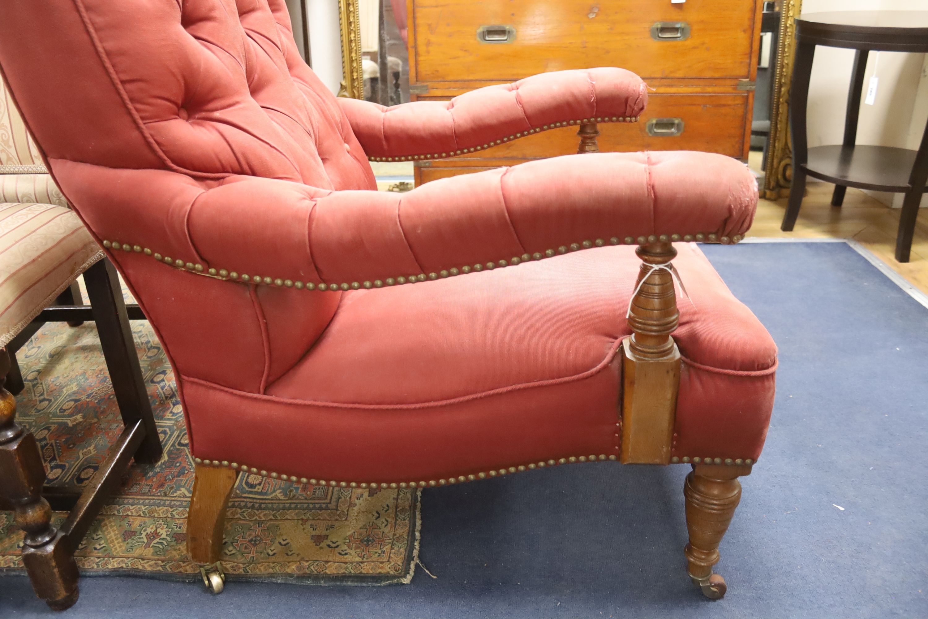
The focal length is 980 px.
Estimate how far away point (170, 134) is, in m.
1.111
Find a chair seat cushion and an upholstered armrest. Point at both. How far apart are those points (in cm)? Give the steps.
Chair seat cushion: at (495, 378), depth ~ 118.2 cm
Upholstered armrest: at (420, 219), depth ~ 106.3 cm
Difference in the image plane ~ 19.9 cm
Depth difference = 118.2 - 106.3 = 11.9 cm
Distance = sqrt(difference in the image plane**2 + depth difference**2) = sqrt(19.9**2 + 11.9**2) = 23.2 cm
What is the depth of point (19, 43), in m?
1.049
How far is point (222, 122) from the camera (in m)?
1.190
